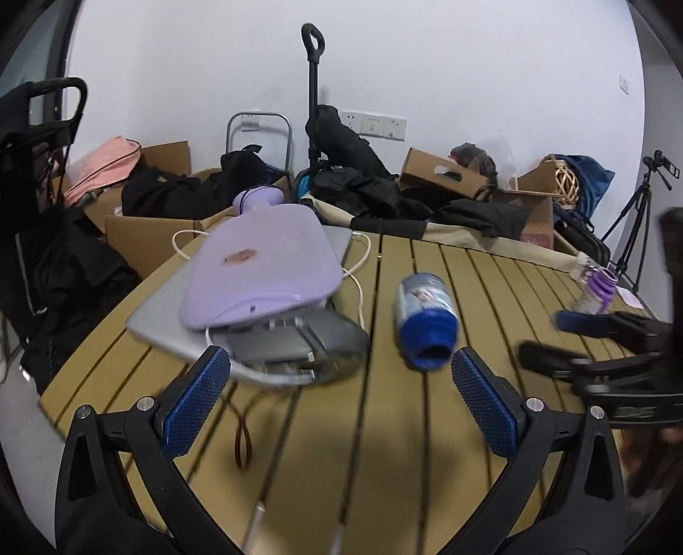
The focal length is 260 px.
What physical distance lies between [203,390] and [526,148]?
1.180 meters

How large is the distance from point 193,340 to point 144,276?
0.521 metres

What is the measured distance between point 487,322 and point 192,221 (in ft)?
1.841

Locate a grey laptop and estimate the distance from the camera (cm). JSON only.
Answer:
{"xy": [171, 325], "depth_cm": 23.5}

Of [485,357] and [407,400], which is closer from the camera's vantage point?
[407,400]

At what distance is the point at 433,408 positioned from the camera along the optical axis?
0.205 meters

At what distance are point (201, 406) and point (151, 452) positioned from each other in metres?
0.037

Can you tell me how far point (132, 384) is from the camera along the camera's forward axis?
0.594 feet

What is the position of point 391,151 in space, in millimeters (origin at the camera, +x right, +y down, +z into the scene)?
(196, -456, 908)

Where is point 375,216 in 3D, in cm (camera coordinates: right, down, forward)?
(8.1, -12.6, 58.8)

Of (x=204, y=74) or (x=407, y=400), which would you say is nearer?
(x=407, y=400)

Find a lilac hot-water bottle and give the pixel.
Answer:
(265, 273)

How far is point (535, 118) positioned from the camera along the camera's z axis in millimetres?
693

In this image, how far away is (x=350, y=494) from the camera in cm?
13.9

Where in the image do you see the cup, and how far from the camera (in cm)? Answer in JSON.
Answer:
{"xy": [425, 320], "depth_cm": 22.7}

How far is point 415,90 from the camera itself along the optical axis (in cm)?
76.8

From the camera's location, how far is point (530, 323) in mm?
305

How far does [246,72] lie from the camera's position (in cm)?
79.3

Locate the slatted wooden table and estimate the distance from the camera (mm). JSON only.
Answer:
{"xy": [376, 436], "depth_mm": 182}

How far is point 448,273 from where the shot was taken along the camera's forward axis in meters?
0.403

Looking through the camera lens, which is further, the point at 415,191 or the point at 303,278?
the point at 415,191
